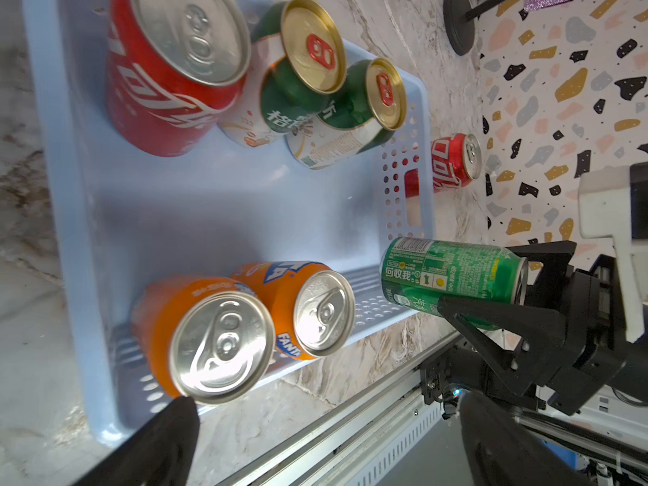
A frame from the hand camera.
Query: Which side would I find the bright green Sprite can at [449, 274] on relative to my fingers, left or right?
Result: Right
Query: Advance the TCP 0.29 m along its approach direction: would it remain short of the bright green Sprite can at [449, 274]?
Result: No
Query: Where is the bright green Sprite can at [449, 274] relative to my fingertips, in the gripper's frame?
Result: Right by 0.096 m, down by 0.023 m and forward by 0.122 m
